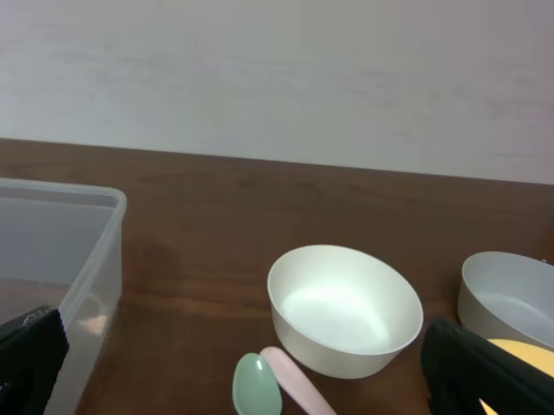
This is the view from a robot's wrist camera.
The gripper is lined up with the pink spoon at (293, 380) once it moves 4 centimetres to the right and 16 centimetres down.
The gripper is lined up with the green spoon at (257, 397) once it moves 1 centimetre to the right and 16 centimetres down.
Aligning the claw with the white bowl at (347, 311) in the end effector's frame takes 10 centimetres to the right and 16 centimetres down.
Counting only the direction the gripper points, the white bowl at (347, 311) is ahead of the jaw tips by 20 centimetres.
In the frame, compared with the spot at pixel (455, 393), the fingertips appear higher.
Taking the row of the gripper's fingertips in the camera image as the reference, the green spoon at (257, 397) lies below it.
